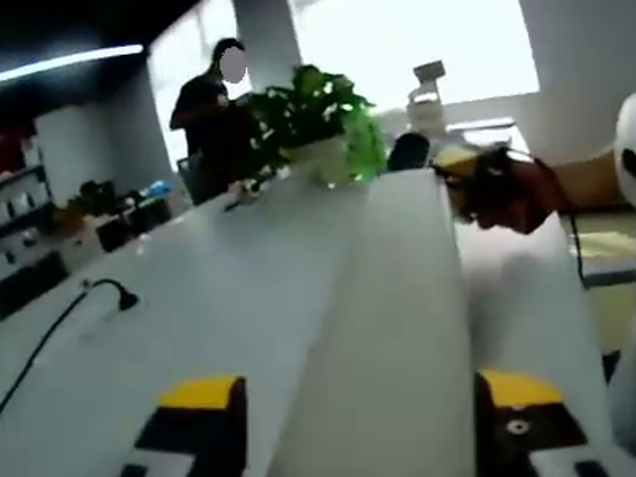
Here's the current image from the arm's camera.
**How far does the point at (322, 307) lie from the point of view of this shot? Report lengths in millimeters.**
336 mm or so.

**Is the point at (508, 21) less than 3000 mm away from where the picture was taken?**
Yes

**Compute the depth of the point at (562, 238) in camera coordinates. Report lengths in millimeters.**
Around 307 mm.

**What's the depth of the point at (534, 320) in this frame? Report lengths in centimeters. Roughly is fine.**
I'd estimate 21 cm.

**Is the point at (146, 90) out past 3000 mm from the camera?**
Yes

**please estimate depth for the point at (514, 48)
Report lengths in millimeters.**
Maybe 1736 mm.

